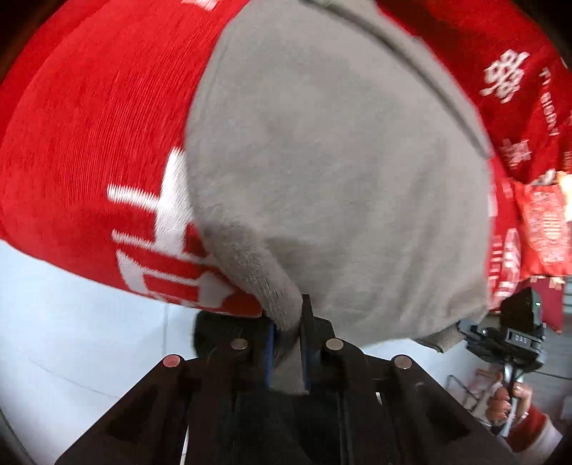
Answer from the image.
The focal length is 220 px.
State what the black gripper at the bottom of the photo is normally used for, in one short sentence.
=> It is used for gripping and holding objects.
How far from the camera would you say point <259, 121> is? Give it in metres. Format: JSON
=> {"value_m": 0.120}
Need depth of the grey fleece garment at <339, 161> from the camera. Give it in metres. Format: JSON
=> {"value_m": 0.138}
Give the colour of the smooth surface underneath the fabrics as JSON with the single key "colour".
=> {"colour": "white"}
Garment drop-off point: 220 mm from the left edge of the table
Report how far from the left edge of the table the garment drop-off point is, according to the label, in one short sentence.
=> The garment drop-off point is 220 mm from the left edge of the table.
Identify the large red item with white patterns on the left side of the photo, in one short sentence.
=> It is a piece of red fabric with white patterns, such as a blanket.
